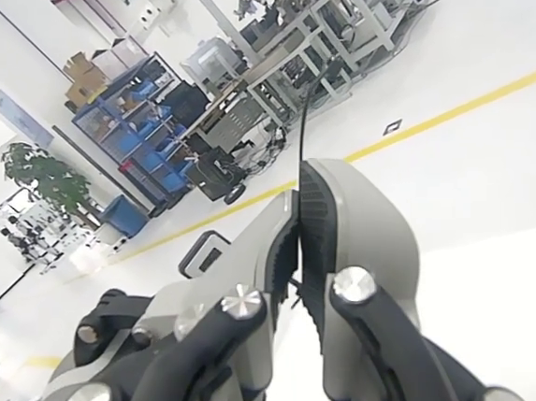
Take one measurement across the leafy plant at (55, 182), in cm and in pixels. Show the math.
Physical span ≈ 132.7 cm
Edges: (4, 150), (97, 209)
Apparent span = √((97 - 4)² + (209 - 150)²) = 110 px
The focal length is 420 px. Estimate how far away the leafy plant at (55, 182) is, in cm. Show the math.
Distance from the camera = focal length · physical span / apparent span = 420 · 132.7 / 110 = 506.7 cm
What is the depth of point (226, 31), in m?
4.213
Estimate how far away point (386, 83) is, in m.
3.369
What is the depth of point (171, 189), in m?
5.165
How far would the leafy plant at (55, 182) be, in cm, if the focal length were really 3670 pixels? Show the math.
Distance from the camera = focal length · physical span / apparent span = 3670 · 132.7 / 110 = 4427.4 cm
